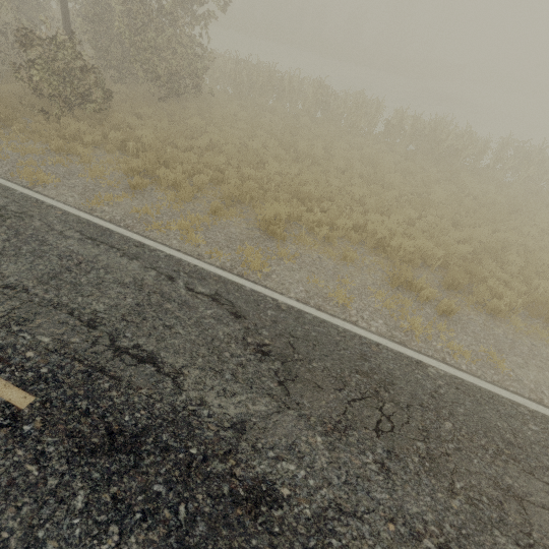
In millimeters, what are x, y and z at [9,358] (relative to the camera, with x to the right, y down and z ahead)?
(-3609, 1151, 4463)

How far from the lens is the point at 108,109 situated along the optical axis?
12.4 meters

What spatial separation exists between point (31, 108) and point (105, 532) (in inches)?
507

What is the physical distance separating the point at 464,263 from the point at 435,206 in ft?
9.46

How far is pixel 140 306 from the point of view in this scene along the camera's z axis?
5.58 metres

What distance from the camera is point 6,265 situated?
5.73 m

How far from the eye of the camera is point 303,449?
420 centimetres

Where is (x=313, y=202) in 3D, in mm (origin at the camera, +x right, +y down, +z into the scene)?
(1154, -2086, 9561)

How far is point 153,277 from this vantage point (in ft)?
20.4

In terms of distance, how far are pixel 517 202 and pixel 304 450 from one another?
1300 centimetres

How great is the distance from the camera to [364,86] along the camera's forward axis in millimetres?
29900

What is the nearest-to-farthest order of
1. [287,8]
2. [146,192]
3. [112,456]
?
[112,456]
[146,192]
[287,8]

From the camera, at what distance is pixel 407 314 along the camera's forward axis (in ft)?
22.7

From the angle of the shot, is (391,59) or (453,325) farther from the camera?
(391,59)

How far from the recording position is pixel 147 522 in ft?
11.1

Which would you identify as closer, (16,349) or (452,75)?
(16,349)

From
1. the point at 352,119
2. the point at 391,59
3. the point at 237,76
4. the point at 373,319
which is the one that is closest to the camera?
the point at 373,319

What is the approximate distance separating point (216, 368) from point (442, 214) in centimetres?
963

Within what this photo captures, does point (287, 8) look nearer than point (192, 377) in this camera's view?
No

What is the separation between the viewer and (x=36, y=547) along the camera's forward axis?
3.10m

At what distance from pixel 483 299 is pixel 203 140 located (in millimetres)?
9986
